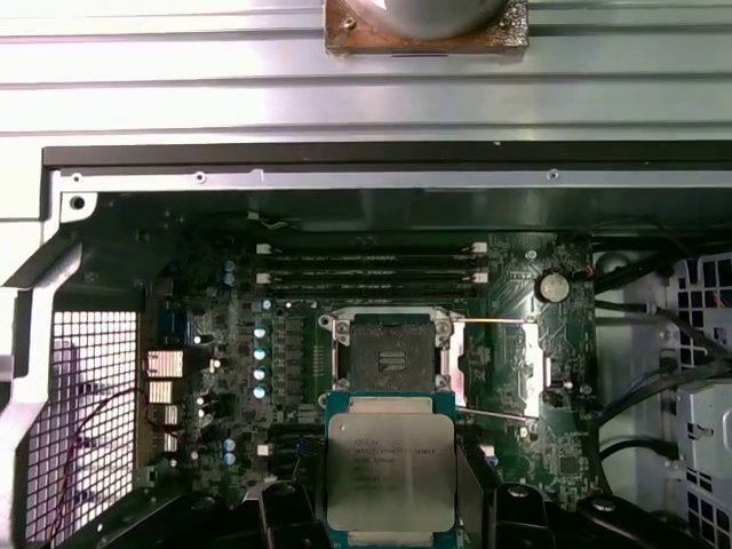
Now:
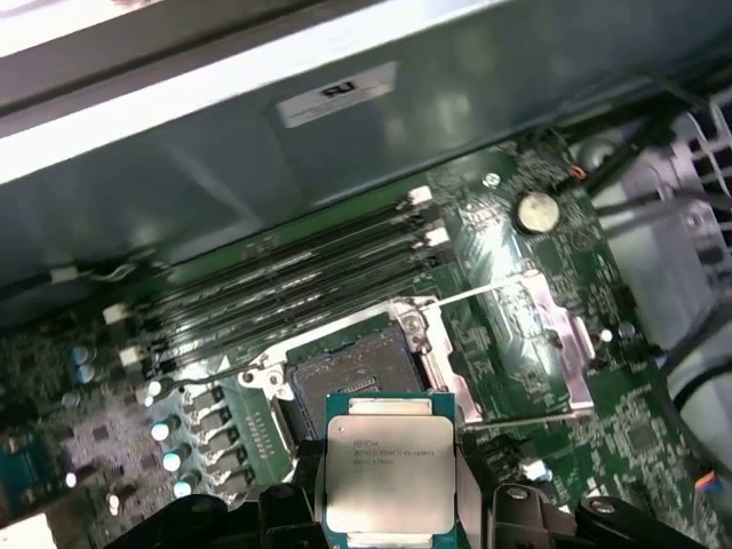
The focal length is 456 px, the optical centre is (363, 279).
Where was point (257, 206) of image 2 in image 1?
[378, 218]
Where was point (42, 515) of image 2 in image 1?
[181, 352]
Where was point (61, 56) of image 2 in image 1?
[359, 150]
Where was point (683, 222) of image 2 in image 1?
[657, 333]
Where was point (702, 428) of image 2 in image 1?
[615, 478]
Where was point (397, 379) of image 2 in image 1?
[419, 359]
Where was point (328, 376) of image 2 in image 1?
[376, 340]
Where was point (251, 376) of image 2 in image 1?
[326, 321]
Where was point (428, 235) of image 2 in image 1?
[475, 274]
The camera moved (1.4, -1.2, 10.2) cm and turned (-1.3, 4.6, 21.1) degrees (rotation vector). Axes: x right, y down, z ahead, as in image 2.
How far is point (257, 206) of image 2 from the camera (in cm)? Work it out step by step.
In image 1: (378, 218)
Lens distortion: small
With the camera's turn undone = (378, 218) rotated by (1.3, -4.6, -21.1) degrees = (317, 213)
Shift in x = 317 − 257 = 60 px
Pixels from centre = 317 − 363 = -46 px
Depth = (focal length × move right − pixels from centre × move ahead) ÷ shift = (456 × 1.4 − (-46) × 10.2) ÷ 60 = (638.4 − (-469.2)) ÷ 60 = 1107.6 ÷ 60 = 18.5 cm
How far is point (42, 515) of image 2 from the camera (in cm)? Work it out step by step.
In image 1: (181, 352)
Lens distortion: small
With the camera's turn undone = (181, 352) rotated by (1.3, -4.6, -21.1) degrees = (177, 413)
Shift in x = 177 − 42 = 135 px
Pixels from centre = 177 − 363 = -186 px
Depth = (focal length × move right − pixels from centre × move ahead) ÷ shift = (456 × 1.4 − (-186) × 10.2) ÷ 135 = (638.4 − (-1897.2)) ÷ 135 = 2535.6 ÷ 135 = 18.8 cm
